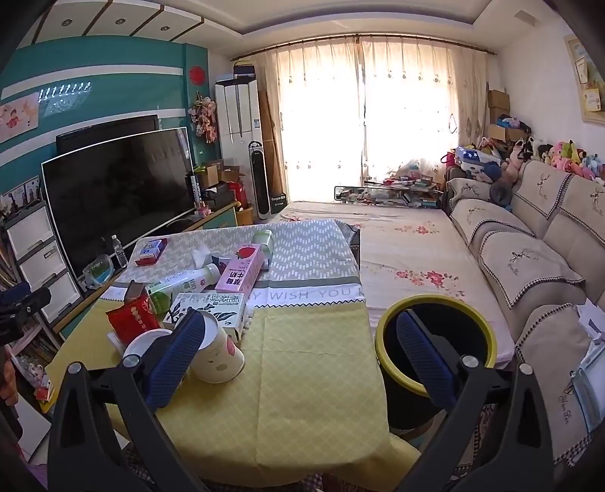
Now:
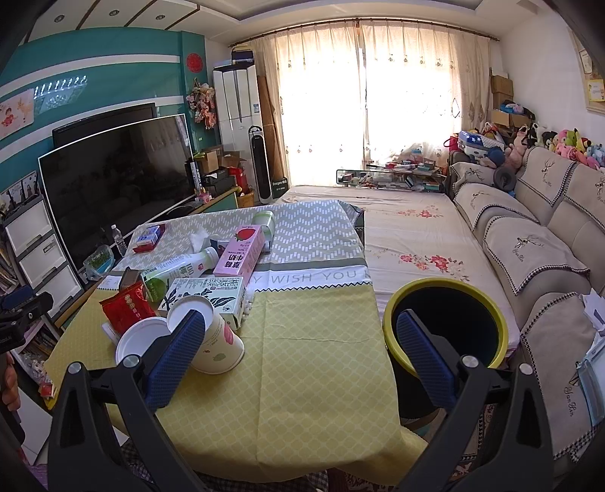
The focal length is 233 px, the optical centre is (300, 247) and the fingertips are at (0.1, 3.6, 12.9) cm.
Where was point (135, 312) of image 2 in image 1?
[141, 323]
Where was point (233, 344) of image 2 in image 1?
[235, 356]
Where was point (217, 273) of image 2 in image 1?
[219, 289]
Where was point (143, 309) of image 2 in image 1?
[149, 321]
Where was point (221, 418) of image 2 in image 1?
[223, 424]
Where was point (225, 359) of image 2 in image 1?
[227, 369]
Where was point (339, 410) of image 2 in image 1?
[332, 417]
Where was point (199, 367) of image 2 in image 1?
[202, 376]
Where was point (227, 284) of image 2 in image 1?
[228, 299]
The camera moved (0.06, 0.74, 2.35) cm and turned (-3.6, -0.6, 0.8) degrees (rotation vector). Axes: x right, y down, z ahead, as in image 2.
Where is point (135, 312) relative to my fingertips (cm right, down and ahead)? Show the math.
Match in image 1: (141, 323)
Lens distortion: too large to triangulate
Estimated depth: about 25.6 cm
Right of the camera: about -22.9 cm
Down from the camera: about 9.0 cm
From the fingertips = (right, down, depth) - fingertips = (-22.9, 9.0, 25.6) - (0.1, 3.6, 12.9) = (-23.0, 5.4, 12.7) cm
Would closing now pinch that exact spot? no
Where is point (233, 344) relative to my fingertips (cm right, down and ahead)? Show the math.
Match in image 1: (235, 356)
Lens distortion: too large to triangulate
Estimated depth: about 24.1 cm
Right of the camera: about -7.6 cm
Down from the camera: about 11.1 cm
From the fingertips = (right, down, depth) - fingertips = (-7.6, 11.1, 24.1) - (0.1, 3.6, 12.9) = (-7.7, 7.5, 11.2) cm
Would closing now pinch that exact spot? no
